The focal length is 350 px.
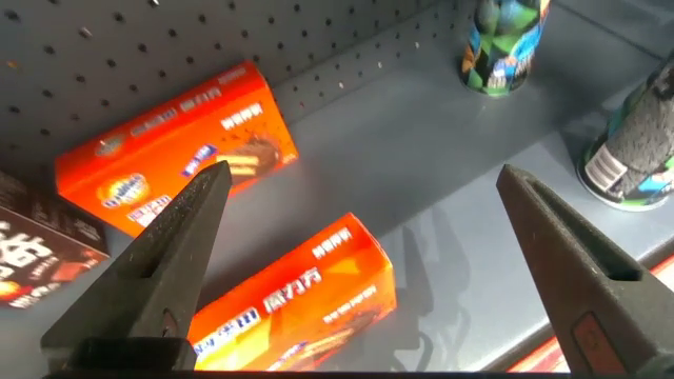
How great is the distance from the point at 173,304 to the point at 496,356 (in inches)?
9.26

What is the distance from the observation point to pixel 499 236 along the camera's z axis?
28.1cm

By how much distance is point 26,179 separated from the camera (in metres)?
0.277

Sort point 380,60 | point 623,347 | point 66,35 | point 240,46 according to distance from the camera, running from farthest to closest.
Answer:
1. point 380,60
2. point 240,46
3. point 66,35
4. point 623,347

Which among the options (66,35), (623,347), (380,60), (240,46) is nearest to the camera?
(623,347)

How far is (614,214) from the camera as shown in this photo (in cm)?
27.7

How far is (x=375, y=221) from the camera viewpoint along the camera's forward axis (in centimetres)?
30.4

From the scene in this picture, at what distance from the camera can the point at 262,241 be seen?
0.311 metres

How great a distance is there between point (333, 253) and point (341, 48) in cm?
23.6

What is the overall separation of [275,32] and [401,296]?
24.2cm

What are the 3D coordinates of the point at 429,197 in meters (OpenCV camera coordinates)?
(0.082, 0.004, 0.308)

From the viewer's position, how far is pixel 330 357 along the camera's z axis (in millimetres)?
253

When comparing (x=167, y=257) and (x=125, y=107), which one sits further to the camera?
(x=125, y=107)

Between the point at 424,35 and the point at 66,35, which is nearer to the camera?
the point at 66,35

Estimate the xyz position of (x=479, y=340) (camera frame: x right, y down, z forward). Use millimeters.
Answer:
(101, 105, 245)

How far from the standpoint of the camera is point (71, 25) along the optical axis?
224 millimetres

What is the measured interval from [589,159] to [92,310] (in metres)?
0.338

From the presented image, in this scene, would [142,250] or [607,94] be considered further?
[607,94]

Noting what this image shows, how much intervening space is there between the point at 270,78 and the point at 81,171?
172 mm

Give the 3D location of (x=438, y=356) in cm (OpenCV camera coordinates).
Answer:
(7.2, 11.5, 24.4)

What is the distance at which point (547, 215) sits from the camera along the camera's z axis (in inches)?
3.70

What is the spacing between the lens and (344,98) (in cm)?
38.8

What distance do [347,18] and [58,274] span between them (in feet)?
1.125
